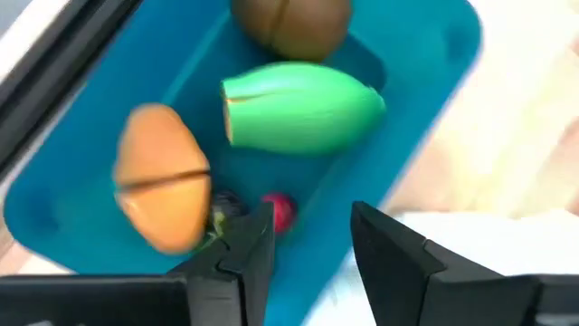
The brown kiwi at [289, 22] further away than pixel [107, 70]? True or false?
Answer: true
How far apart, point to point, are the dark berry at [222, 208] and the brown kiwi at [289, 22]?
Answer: 10.2 cm
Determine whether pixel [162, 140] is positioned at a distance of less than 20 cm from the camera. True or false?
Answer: true
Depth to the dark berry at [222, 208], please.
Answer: 16.2 cm
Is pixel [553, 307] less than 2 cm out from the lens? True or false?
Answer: false
